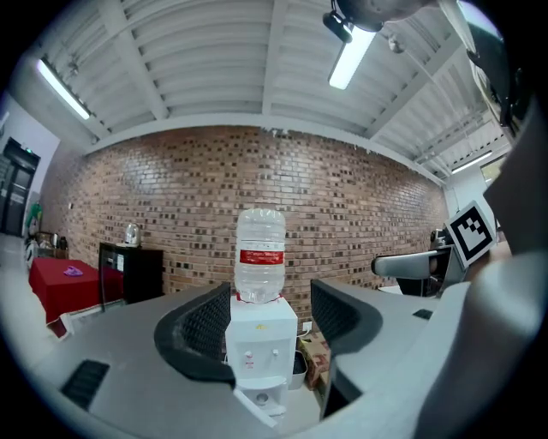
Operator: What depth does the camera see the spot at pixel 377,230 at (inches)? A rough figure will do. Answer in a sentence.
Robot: In this image, the depth of the spot at pixel 377,230 is roughly 51 in.
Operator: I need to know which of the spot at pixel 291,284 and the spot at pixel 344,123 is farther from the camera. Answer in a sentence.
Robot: Comparing the spot at pixel 291,284 with the spot at pixel 344,123, the object at greater depth is the spot at pixel 344,123.
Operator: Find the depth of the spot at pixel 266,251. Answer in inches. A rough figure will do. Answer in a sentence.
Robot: The spot at pixel 266,251 is at a depth of 21 in.
